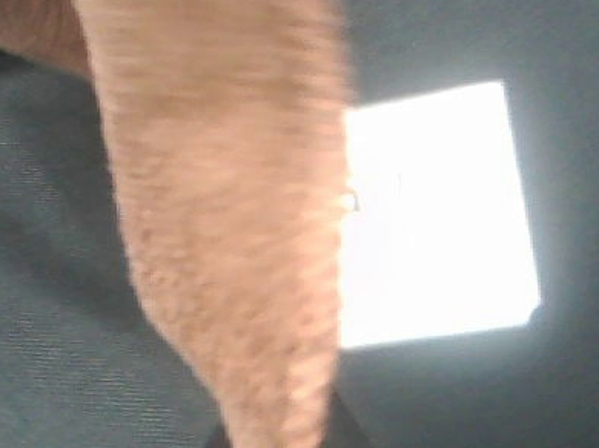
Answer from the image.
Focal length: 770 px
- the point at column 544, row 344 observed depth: 27.2 centimetres.
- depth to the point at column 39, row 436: 25.4 centimetres.
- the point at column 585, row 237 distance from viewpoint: 29.2 centimetres.
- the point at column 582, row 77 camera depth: 32.7 centimetres.
